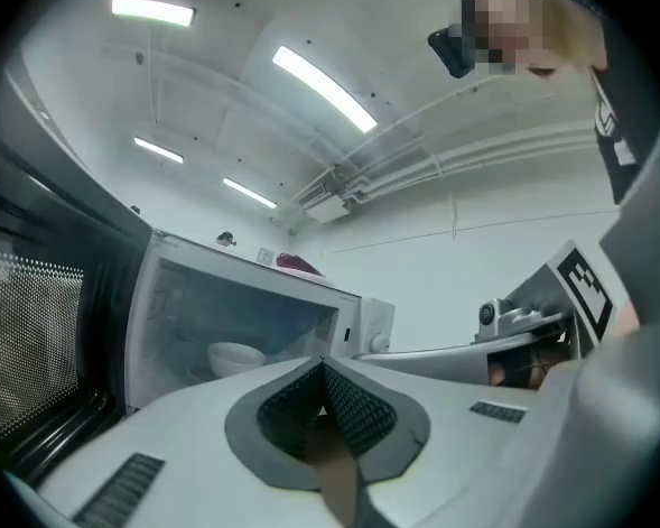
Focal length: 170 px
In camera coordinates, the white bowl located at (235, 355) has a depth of 0.26 m.
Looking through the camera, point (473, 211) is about 1.64 m away.
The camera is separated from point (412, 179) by 2.01 m.
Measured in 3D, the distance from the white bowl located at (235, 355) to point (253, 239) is 4.41 m.
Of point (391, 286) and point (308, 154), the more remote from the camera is point (308, 154).
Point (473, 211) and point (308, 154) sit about 2.53 m from each other.
